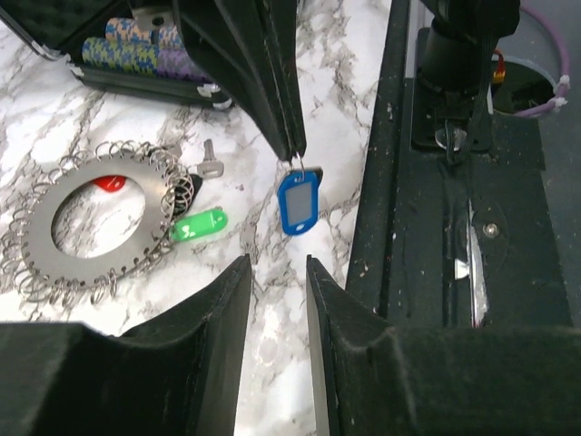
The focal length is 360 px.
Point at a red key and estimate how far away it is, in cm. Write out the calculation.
Position in the image: (112, 183)
Edge pixels: (94, 183), (124, 183)
Span in the image = 124 - 94 = 30 px
Actual span ~ 3.0 cm
Distance from the camera = focal length * actual span / span in the image = 360 * 3.0 / 30 = 36.0 cm
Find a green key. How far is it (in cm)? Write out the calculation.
Position in the image: (211, 222)
Edge pixels: (172, 233), (226, 217)
Span in the image = sqrt((226 - 172)**2 + (233 - 217)**2) = 56 px
Actual span ~ 4.8 cm
Distance from the camera = focal length * actual span / span in the image = 360 * 4.8 / 56 = 30.9 cm
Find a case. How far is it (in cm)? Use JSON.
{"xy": [55, 27], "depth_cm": 41.2}
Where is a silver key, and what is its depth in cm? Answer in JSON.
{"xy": [211, 168], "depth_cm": 34.0}
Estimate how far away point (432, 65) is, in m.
0.347
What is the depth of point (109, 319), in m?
0.268
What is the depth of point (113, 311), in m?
0.271
